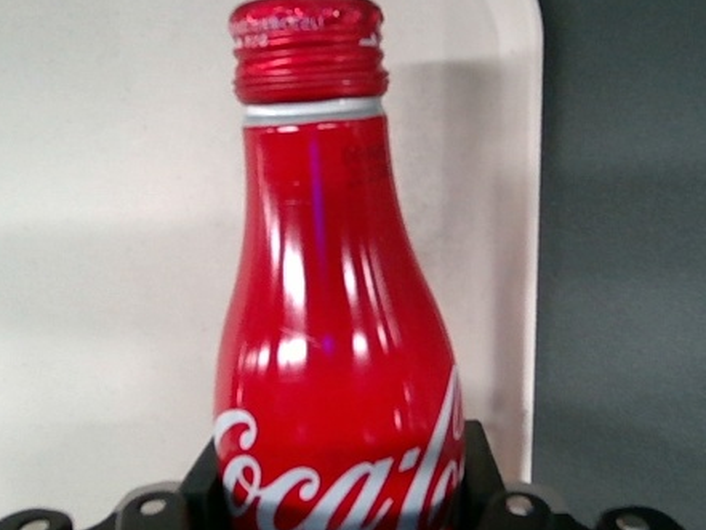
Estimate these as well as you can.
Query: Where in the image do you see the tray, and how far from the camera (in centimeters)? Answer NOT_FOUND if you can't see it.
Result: column 40, row 173, 18 cm
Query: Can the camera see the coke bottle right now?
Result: yes
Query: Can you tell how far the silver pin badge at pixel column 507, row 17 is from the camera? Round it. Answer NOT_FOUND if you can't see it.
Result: NOT_FOUND
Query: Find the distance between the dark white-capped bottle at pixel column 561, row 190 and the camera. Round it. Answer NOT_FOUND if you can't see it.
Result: NOT_FOUND
